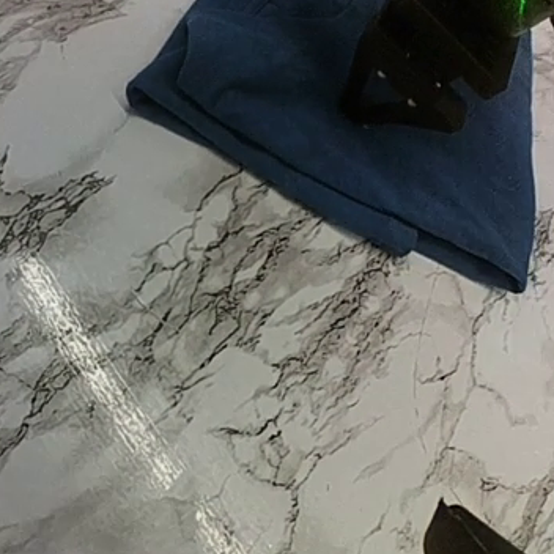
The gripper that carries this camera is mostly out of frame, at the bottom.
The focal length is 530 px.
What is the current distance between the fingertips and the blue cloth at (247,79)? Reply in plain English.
I'd put it at 9.9 inches.
